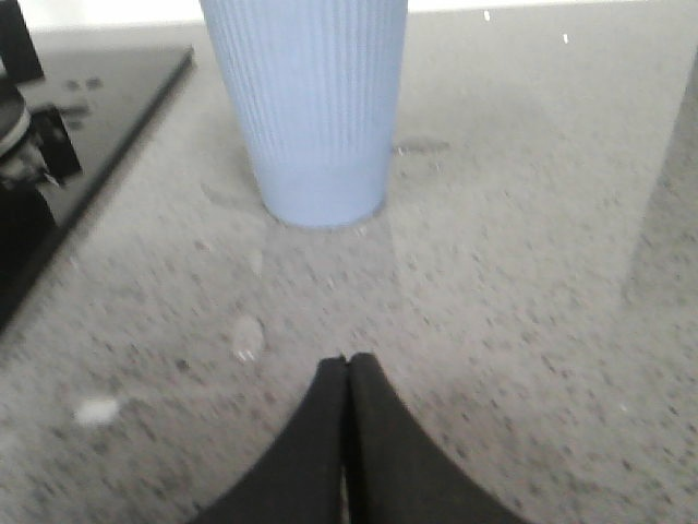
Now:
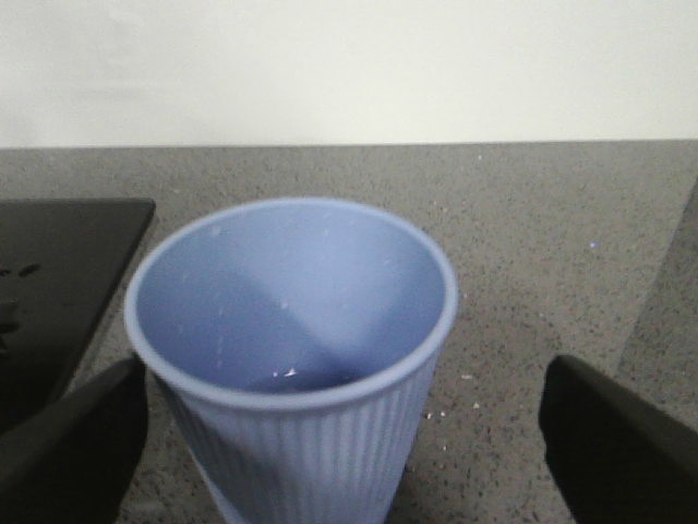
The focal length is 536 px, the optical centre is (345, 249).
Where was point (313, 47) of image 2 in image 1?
out of view
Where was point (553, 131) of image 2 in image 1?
out of view
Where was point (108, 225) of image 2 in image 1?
[153, 60]
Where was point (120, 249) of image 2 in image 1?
[164, 72]
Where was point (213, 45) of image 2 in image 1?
out of view
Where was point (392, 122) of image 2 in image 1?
out of view
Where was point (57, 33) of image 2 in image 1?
out of view
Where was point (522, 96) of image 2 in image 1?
out of view
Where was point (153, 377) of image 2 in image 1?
on the gripper
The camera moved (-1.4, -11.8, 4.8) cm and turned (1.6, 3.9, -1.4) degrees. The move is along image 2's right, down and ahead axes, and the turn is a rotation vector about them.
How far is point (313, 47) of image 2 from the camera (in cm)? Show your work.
Same point in image 1: out of view, so can't triangulate
Depth by eye ~ 41.6 cm
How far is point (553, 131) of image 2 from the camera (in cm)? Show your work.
Same point in image 1: out of view, so can't triangulate
Depth by eye ~ 47.9 cm
